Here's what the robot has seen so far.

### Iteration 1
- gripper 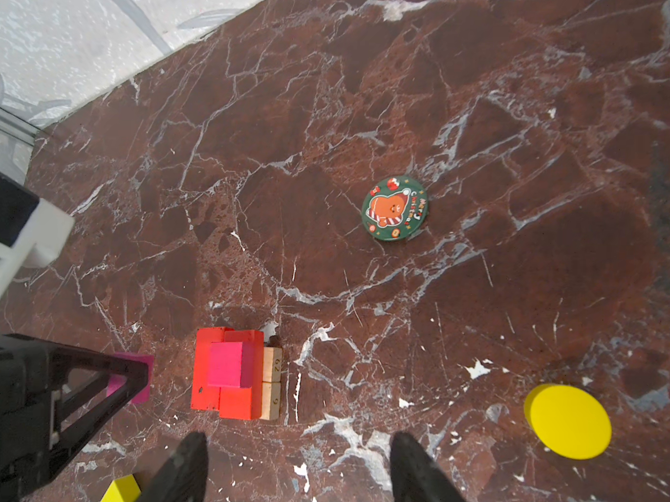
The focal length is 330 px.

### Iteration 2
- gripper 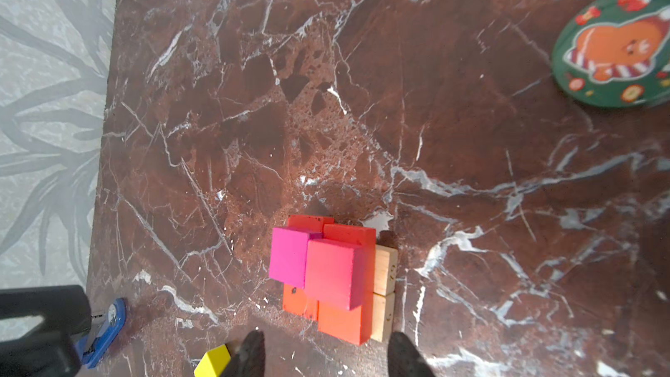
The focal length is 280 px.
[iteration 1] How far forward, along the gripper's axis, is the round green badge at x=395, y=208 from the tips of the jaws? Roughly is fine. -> Only counting the approach direction, the round green badge at x=395, y=208 is forward of the fingertip plane by 17 cm.

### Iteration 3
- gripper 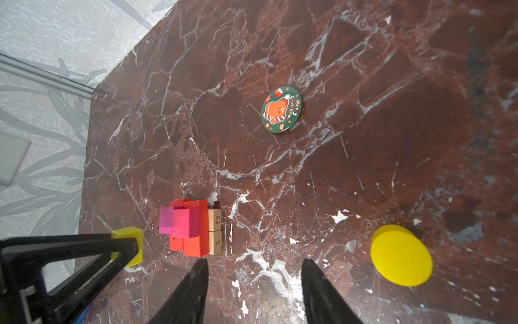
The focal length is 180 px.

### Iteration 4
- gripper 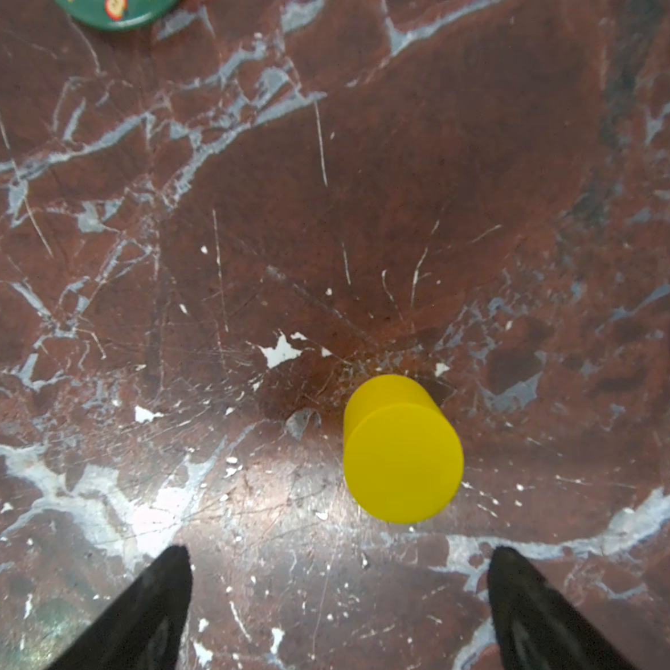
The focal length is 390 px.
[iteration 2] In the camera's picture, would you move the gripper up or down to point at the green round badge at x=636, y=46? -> From the wrist cam's viewpoint, getting the tool on the green round badge at x=636, y=46 means going up.
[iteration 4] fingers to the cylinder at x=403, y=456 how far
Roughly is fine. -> Measured from the fingertips, the cylinder at x=403, y=456 is 3 cm away.
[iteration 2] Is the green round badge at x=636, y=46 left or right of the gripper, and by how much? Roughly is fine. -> The left/right gap between the gripper fingers and the green round badge at x=636, y=46 measures 13 cm to the right.
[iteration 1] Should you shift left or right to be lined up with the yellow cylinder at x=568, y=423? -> The side of the gripper that the yellow cylinder at x=568, y=423 is on is the right.
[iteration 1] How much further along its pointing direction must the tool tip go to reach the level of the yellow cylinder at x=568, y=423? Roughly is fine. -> Along the gripper's pointing direction, the yellow cylinder at x=568, y=423 lies ahead of the fingertips by 4 cm.
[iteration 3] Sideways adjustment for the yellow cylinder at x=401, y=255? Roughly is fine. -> Taken left-right from the claw, the yellow cylinder at x=401, y=255 is located 9 cm to the right.
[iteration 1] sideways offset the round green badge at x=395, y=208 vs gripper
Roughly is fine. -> To line the gripper up with the round green badge at x=395, y=208, it needs to move 8 cm to the right.
